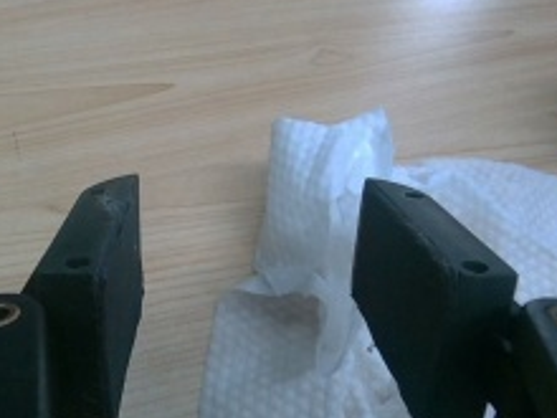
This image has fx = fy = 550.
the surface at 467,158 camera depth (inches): 9
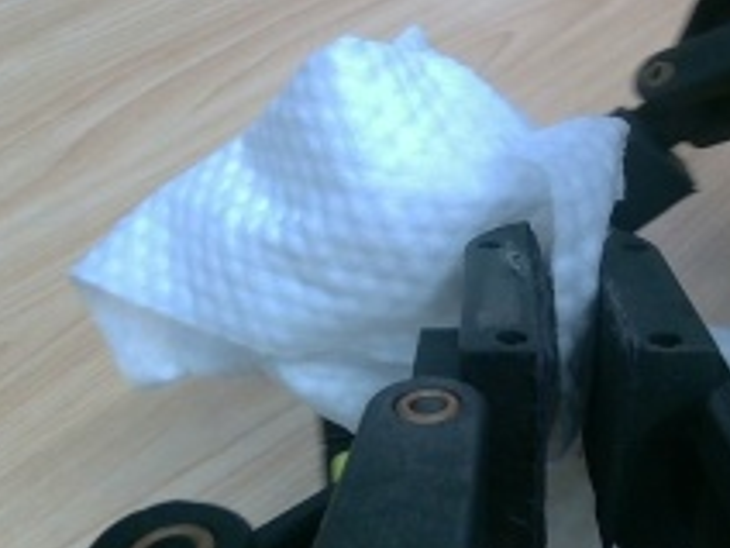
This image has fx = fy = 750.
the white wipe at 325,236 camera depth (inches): 4
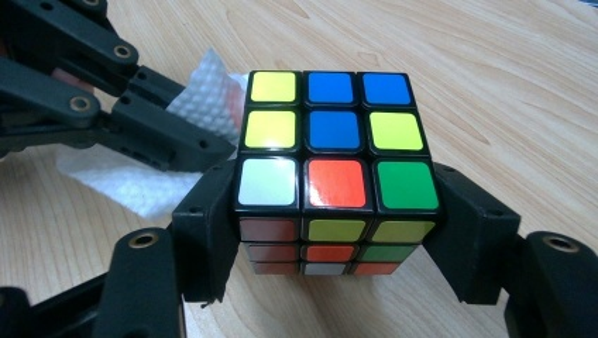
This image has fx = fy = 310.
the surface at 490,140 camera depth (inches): 7
